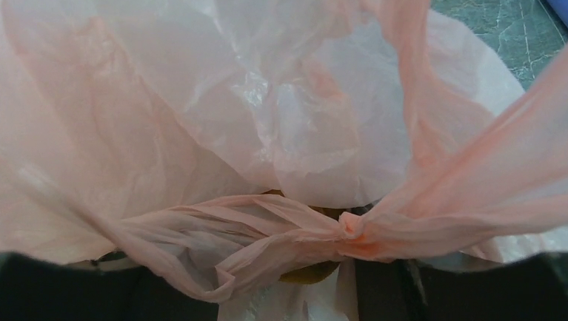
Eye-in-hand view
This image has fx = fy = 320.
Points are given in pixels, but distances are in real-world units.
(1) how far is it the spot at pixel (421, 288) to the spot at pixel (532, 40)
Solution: A straight line from the spot at pixel (421, 288) to the spot at pixel (532, 40) would be 18.0 cm long.
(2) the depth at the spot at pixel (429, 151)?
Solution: The range from the camera to the spot at pixel (429, 151) is 12.8 cm.
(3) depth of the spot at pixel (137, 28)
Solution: The estimated depth of the spot at pixel (137, 28) from the camera is 15.3 cm.
